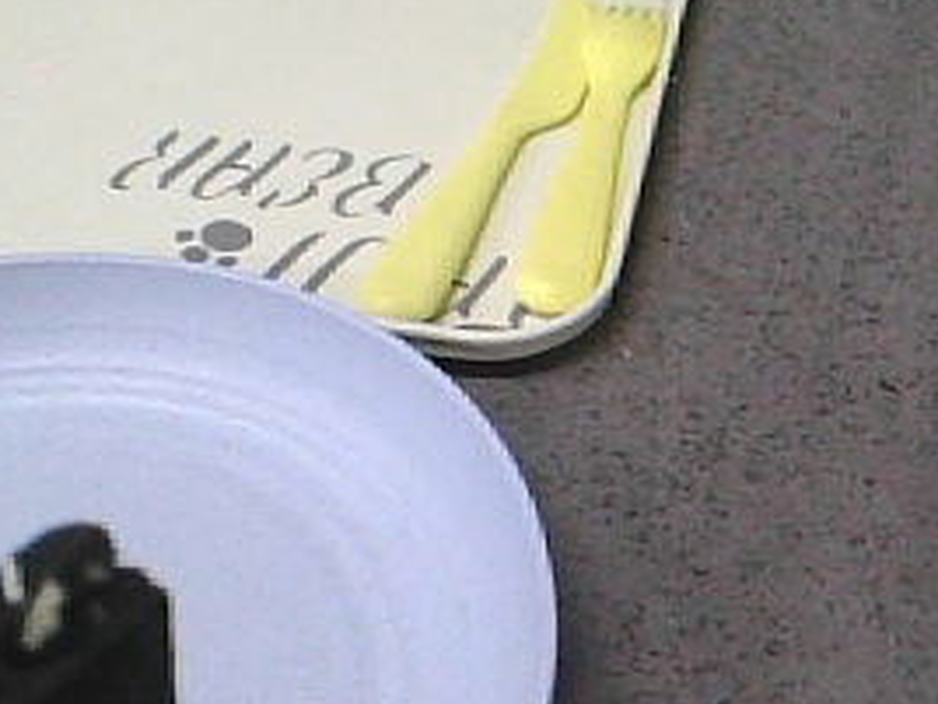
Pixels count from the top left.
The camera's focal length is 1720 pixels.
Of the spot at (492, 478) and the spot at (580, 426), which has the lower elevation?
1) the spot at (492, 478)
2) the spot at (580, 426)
2)

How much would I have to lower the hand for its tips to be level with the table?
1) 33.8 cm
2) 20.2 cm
2)

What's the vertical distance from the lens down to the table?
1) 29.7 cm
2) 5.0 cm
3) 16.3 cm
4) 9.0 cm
1)

